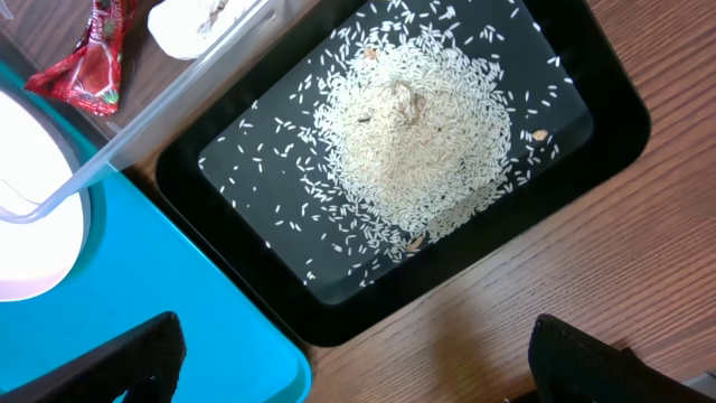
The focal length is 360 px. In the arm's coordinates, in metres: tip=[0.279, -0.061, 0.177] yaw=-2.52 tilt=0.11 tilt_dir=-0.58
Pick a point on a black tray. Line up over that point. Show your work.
Black tray: pixel (327, 311)
Spot straight below the gripper: (366, 167)
Offset right in the image ≈ -0.031 m
Offset up in the image ≈ -0.126 m
Image right, in the arm's axes = (cos(yaw), sin(yaw)) = (cos(-2.52), sin(-2.52)) = (-0.813, -0.582)
Image up, in the arm's axes = (-sin(yaw), cos(yaw)) = (0.582, -0.813)
Move = offset right × image right + offset up × image up = -0.031 × (-0.813, -0.582) + (-0.126) × (0.582, -0.813) = (-0.048, 0.120) m
Goal = tip + move = (0.279, -0.061) + (-0.048, 0.120) = (0.231, 0.059) m
Distance to move = √((-0.048)² + 0.120²) = 0.129 m
Already lined up (within 0.02 m)? 0.129 ≥ 0.02, so no
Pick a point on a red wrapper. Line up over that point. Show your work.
Red wrapper: pixel (81, 82)
Spot straight below the gripper: (366, 167)
Offset right in the image ≈ -0.198 m
Offset up in the image ≈ 0.060 m
Image right, in the arm's axes = (cos(yaw), sin(yaw)) = (cos(-2.52), sin(-2.52)) = (-0.813, -0.582)
Image up, in the arm's axes = (-sin(yaw), cos(yaw)) = (0.582, -0.813)
Move = offset right × image right + offset up × image up = -0.198 × (-0.813, -0.582) + 0.060 × (0.582, -0.813) = (0.196, 0.066) m
Goal = tip + move = (0.279, -0.061) + (0.196, 0.066) = (0.475, 0.005) m
Distance to move = √(0.196² + 0.066²) = 0.207 m
Already lined up (within 0.02 m)? 0.207 ≥ 0.02, so no
